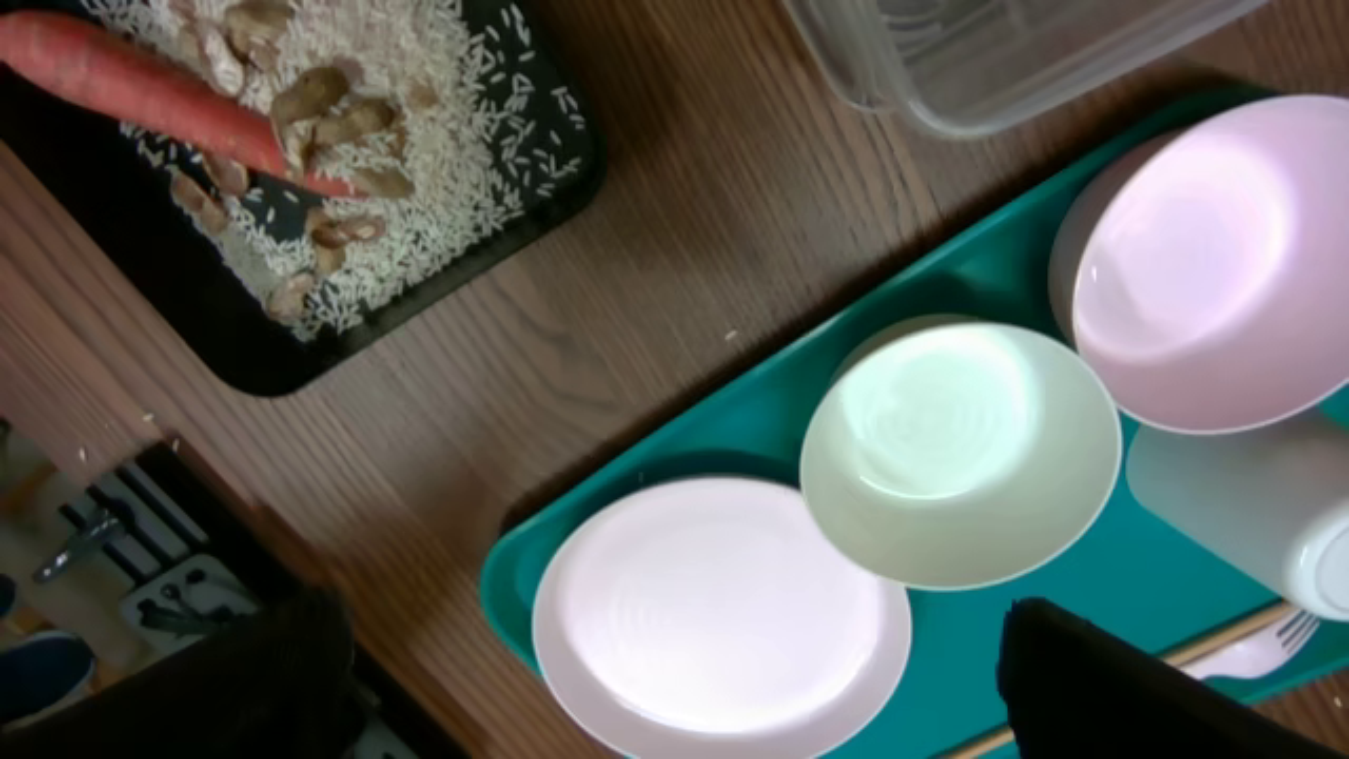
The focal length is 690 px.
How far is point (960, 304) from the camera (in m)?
0.29
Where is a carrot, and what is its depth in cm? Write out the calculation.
Location: (57, 49)
Endpoints: (132, 120), (159, 60)
Span in pixels = √((159 - 132)² + (120 - 60)²) = 66 px
True span ≈ 2.5 cm
Distance from the camera = focal length × true span / span in pixels = 690 × 2.5 / 66 = 26.1 cm
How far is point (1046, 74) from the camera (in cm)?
25.8
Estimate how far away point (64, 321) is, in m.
0.31
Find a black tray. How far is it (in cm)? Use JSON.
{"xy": [68, 144], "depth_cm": 27.2}
